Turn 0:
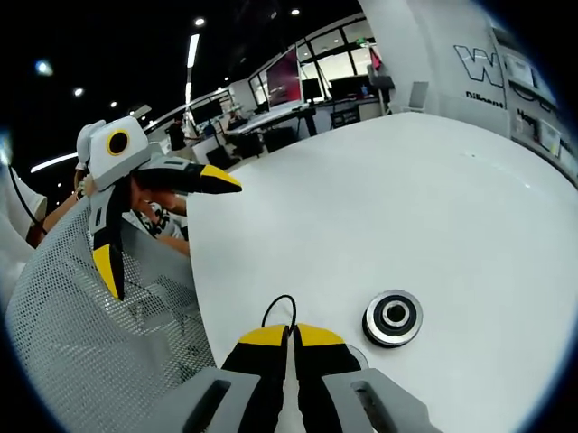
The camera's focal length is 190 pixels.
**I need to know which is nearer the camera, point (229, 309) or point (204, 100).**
The closer one is point (229, 309).

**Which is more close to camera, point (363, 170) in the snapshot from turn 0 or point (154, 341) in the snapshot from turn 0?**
Going with point (154, 341) in the snapshot from turn 0.

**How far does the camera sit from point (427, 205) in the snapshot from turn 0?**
About 8.0 inches.

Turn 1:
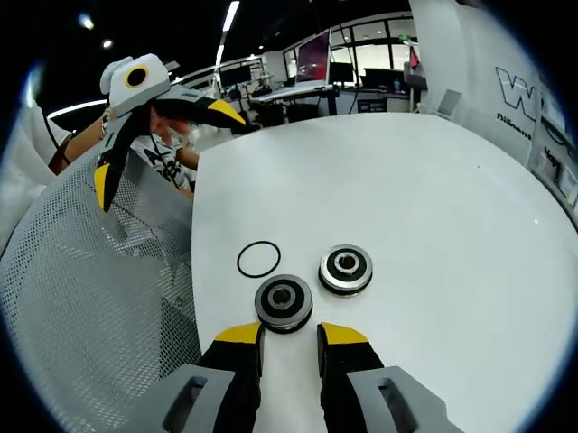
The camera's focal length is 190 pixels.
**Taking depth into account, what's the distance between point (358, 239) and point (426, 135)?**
I'd say 19.8 inches.

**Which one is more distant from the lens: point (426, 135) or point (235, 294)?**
My answer is point (426, 135).

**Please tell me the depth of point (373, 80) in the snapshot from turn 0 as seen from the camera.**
It's about 65.8 inches away.

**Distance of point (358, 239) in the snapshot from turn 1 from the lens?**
It's about 7.2 inches away.

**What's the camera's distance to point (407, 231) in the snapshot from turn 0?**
Roughly 7.2 inches from the viewpoint.

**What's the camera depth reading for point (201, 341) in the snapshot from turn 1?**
It's roughly 4.9 inches from the lens.

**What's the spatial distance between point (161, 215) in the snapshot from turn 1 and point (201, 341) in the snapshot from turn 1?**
Straight line: 7.2 inches.

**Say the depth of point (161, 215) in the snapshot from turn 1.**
It's roughly 8.8 inches from the lens.

